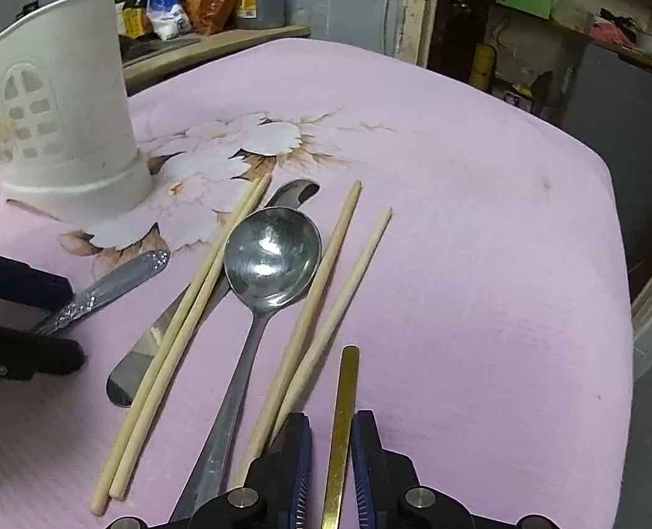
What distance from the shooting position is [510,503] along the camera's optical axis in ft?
0.30

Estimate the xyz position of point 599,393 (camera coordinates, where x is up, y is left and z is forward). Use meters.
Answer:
(-0.048, -0.113, 0.121)

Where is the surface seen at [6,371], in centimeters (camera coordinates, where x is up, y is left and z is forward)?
(-2.8, 10.0, 8.5)

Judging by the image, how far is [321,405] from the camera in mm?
120

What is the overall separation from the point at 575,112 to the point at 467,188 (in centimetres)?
93.3

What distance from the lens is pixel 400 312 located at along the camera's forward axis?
0.492 feet

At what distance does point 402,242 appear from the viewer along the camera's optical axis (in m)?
0.18

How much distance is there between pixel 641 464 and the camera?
1.784ft

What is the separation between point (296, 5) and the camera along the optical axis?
0.73 m

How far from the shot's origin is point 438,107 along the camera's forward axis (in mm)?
334

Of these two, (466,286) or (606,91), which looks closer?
(466,286)

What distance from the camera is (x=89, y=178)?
0.18 metres

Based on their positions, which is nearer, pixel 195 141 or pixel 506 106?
pixel 195 141

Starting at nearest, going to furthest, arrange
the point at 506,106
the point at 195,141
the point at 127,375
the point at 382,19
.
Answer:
the point at 127,375, the point at 195,141, the point at 506,106, the point at 382,19

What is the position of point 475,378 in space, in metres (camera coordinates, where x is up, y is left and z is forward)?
(-0.040, -0.055, 0.127)

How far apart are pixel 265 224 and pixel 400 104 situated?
0.23 m

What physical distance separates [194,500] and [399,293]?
11.2 centimetres

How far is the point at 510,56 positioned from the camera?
1528 mm

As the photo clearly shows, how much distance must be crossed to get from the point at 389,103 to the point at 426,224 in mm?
183

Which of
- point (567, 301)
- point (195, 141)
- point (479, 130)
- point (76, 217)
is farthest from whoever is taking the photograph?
point (479, 130)

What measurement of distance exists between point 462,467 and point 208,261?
0.443 ft

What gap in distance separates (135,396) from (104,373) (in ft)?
0.07

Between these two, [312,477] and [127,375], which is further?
[127,375]
